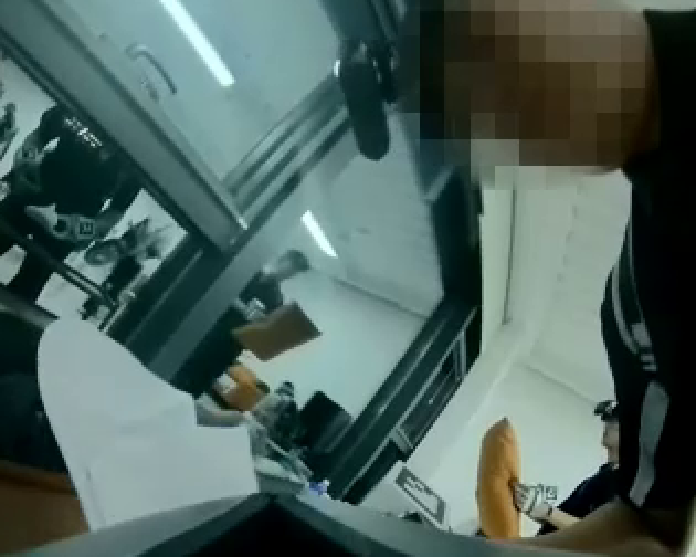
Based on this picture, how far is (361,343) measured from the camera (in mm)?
2205

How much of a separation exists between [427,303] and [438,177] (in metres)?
0.969

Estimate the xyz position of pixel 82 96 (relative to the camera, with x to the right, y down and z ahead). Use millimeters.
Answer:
(-405, -324, 413)

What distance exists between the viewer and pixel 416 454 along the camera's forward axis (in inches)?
104.63

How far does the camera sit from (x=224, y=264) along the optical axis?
27.88 inches

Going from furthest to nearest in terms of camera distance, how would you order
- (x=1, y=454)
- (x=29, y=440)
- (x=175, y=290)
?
(x=175, y=290), (x=29, y=440), (x=1, y=454)

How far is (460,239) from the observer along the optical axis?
2022mm

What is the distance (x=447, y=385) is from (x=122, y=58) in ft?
9.872

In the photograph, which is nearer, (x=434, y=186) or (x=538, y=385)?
(x=434, y=186)

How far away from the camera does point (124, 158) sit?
521mm

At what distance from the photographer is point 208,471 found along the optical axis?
0.147 meters

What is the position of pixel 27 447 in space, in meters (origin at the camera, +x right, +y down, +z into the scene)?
(-0.524, 0.270, 0.341)

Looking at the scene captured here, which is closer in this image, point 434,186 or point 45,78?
point 45,78

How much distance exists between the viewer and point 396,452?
104.62 inches

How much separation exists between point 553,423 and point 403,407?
222.4cm

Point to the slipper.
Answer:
(129, 440)

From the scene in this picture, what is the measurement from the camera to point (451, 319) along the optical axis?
2356 mm

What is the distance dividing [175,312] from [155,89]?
1.527 feet
